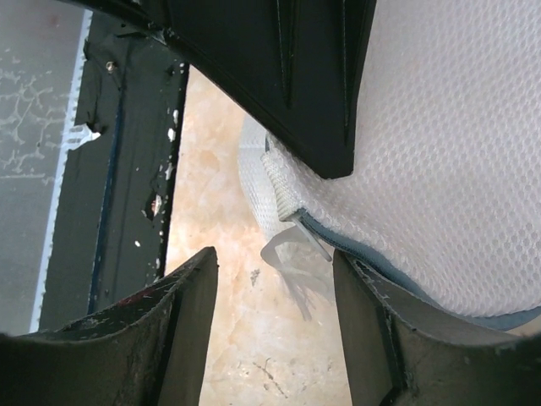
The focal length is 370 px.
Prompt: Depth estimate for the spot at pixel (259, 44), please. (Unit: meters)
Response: ~0.109 meters

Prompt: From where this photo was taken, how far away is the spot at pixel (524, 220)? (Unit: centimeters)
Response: ~14.0 centimeters

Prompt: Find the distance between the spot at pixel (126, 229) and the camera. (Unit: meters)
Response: ~0.313 meters

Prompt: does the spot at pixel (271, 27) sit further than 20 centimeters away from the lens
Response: no

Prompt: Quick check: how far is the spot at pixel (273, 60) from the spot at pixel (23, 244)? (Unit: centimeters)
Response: ~34.4 centimeters

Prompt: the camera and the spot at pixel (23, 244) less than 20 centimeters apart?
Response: no

